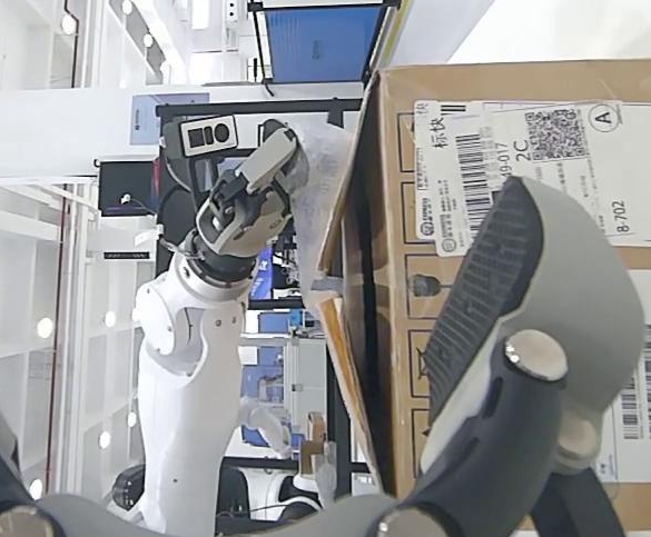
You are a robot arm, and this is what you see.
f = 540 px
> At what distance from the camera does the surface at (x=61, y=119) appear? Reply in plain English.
From the viewpoint of this photo, the surface at (x=61, y=119) is 3.26 m away.
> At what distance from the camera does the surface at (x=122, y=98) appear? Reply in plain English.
From the viewpoint of this photo, the surface at (x=122, y=98) is 3.29 m away.
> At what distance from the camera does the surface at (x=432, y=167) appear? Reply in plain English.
From the viewpoint of this photo, the surface at (x=432, y=167) is 0.28 m away.
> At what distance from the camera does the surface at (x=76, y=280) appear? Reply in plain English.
From the viewpoint of this photo, the surface at (x=76, y=280) is 4.80 m away.
